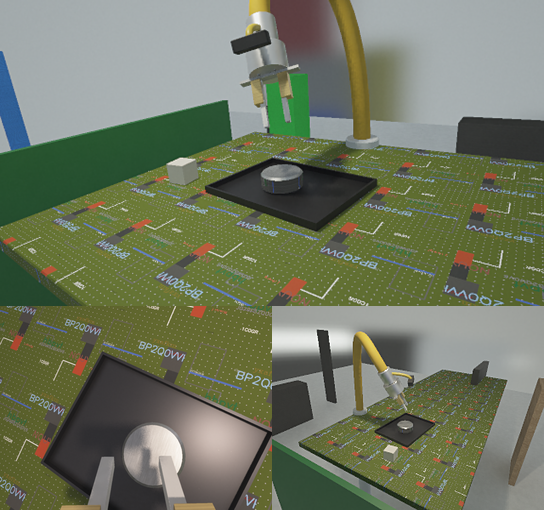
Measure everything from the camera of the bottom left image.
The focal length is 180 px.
Q1. ok so the spot at pixel (34, 331) and the tray at (147, 398), which one is further away from the camera in this shot
A1. Seen from the camera, of the spot at pixel (34, 331) and the tray at (147, 398) the further one is the spot at pixel (34, 331).

Q2. Estimate how far from the lens the can at (148, 452) is. Round it.
A2. The camera sees the can at (148, 452) at a depth of 0.23 metres.

Q3. i need the depth for the spot at pixel (21, 383)
Round it.
A3. The depth of the spot at pixel (21, 383) is 0.34 metres.

Q4. Quick check: how far is the tray at (147, 398) from the can at (148, 452)? Round it.
A4. The Euclidean distance from the tray at (147, 398) to the can at (148, 452) measures 0.09 metres.

Q5. quick q: the spot at pixel (90, 393) farther from cam than the spot at pixel (184, 422)?
A5. yep

